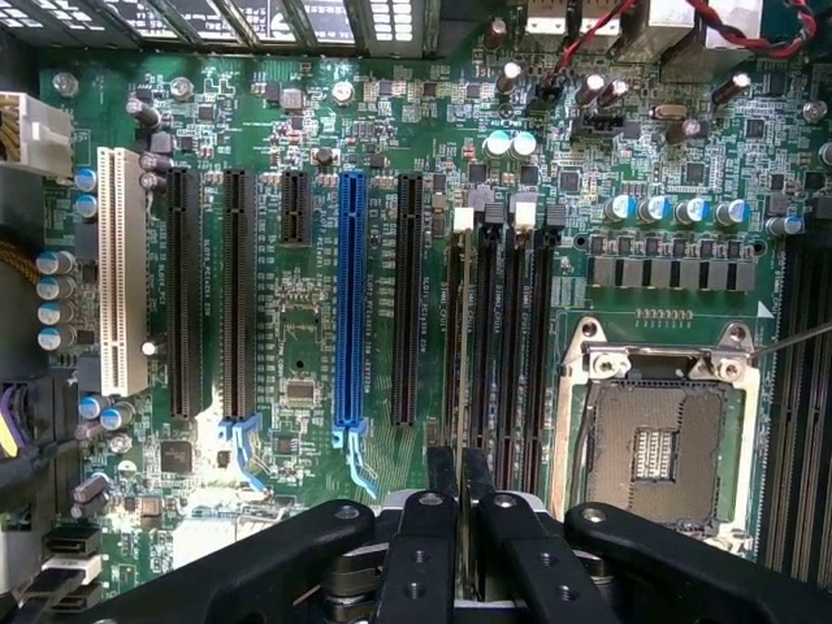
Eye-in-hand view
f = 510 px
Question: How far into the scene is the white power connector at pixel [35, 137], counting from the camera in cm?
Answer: 16.2 cm

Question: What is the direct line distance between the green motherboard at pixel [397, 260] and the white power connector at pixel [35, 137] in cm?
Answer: 12.3 cm

